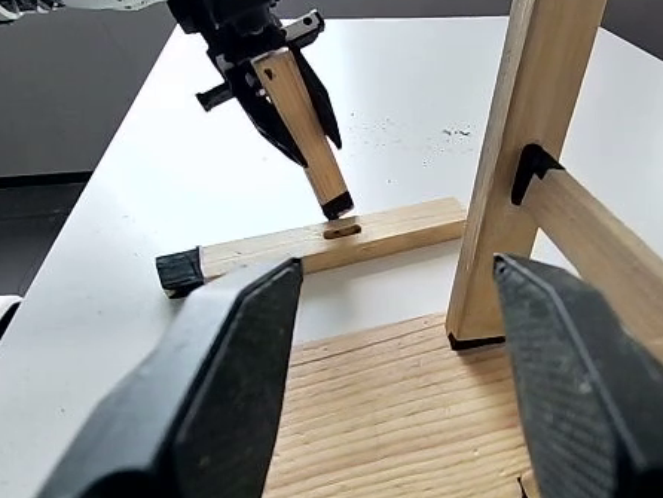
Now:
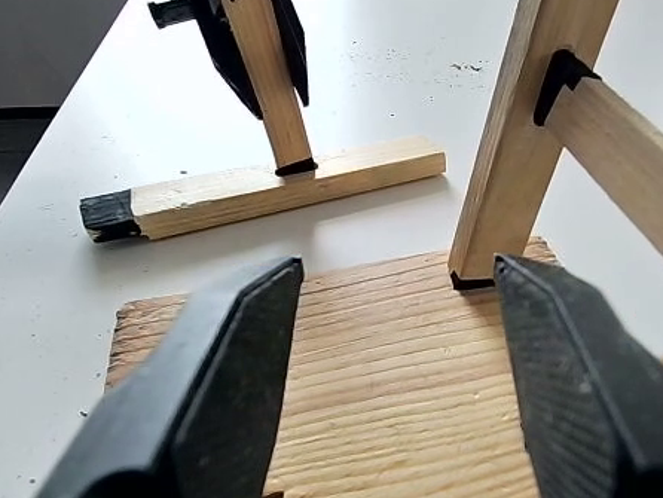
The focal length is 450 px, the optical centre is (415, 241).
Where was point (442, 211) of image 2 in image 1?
[439, 272]
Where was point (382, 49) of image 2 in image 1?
[379, 118]
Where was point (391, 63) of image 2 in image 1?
[387, 131]
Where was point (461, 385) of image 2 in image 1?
[461, 444]
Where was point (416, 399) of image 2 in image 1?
[420, 458]
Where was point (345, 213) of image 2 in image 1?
[349, 278]
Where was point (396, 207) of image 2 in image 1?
[396, 270]
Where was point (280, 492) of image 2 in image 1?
out of view
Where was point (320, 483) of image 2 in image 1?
out of view
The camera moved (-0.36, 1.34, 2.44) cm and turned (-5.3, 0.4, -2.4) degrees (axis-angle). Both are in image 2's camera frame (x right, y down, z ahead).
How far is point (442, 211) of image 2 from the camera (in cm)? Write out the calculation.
Same point in image 1: (439, 272)
Lens distortion: small
Corrected for the turn = (439, 272) rotated by (5.3, -0.4, 2.4) degrees = (435, 231)
Shift in y = 231 − 211 = 20 px
Pixels from centre = 231 − 241 = -10 px
Depth = (focal length × move down − pixels from centre × move ahead) / shift = (450 × 1.34 − (-10) × 2.44) / 20 = (603 − (-24.4)) / 20 = 627.4 / 20 = 31.4 cm
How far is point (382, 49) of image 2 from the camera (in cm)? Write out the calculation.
Same point in image 1: (379, 118)
Lens distortion: small
Corrected for the turn = (379, 118) rotated by (5.3, -0.4, 2.4) degrees = (381, 70)
Shift in y = 70 − 49 = 21 px
Pixels from centre = 70 − 241 = -171 px
Depth = (focal length × move down − pixels from centre × move ahead) / shift = (450 × 1.34 − (-171) × 2.44) / 21 = (603 − (-417.24)) / 21 = 1020.24 / 21 = 48.6 cm
